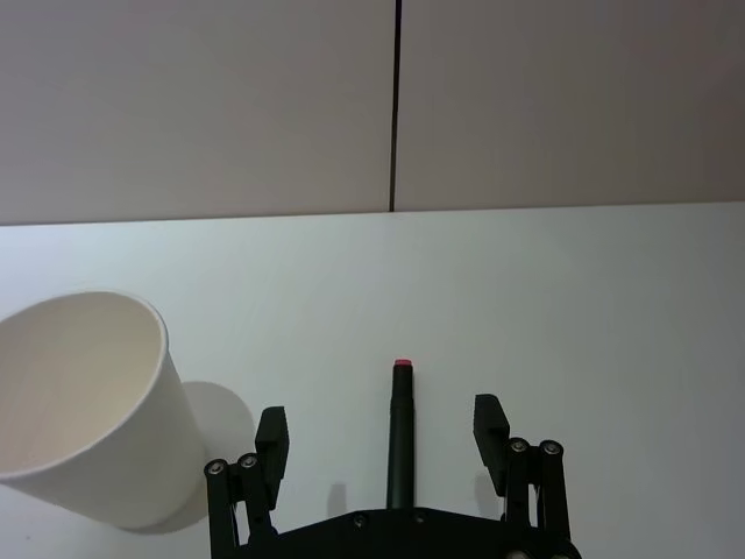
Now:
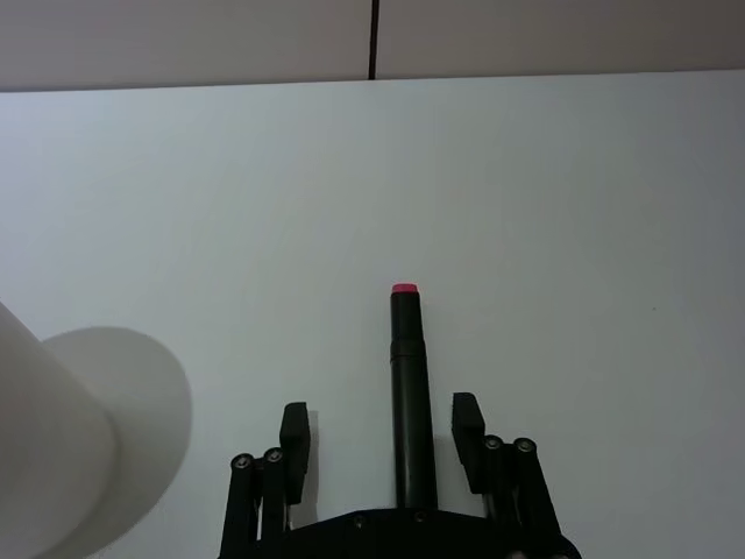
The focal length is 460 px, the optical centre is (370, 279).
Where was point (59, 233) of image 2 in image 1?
[177, 327]
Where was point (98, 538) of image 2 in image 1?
[190, 523]
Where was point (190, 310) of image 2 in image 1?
[258, 381]
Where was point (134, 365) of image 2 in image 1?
[220, 414]
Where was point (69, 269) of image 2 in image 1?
[182, 351]
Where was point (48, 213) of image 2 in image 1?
[171, 314]
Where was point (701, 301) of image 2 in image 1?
[622, 392]
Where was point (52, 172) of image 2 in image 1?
[175, 287]
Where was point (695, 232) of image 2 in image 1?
[622, 342]
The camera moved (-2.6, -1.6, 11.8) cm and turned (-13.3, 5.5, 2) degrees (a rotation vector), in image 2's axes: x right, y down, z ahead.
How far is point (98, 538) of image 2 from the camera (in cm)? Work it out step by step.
In image 1: (190, 523)
Lens distortion: small
Corrected for the turn = (190, 523) rotated by (13.3, -5.5, -2) degrees = (163, 412)
Parallax in y = 412 - 538 = -126 px
Pixels from centre = 412 - 279 = 133 px
Depth = (focal length * move down - pixels from centre * move ahead) / parallax = (460 * (-1.6) - 133 * 11.8) / (-126) = (-736 - 1569.4) / (-126) = -2305.4 / (-126) = 18.3 cm
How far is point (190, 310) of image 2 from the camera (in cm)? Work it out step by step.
In image 1: (258, 381)
Lens distortion: small
Corrected for the turn = (258, 381) rotated by (13.3, -5.5, -2) degrees = (215, 278)
Parallax in y = 278 - 310 = -32 px
Pixels from centre = 278 - 279 = -1 px
Depth = (focal length * move down - pixels from centre * move ahead) / parallax = (460 * (-1.6) - (-1) * 11.8) / (-32) = (-736 - (-11.8)) / (-32) = -724.2 / (-32) = 22.6 cm
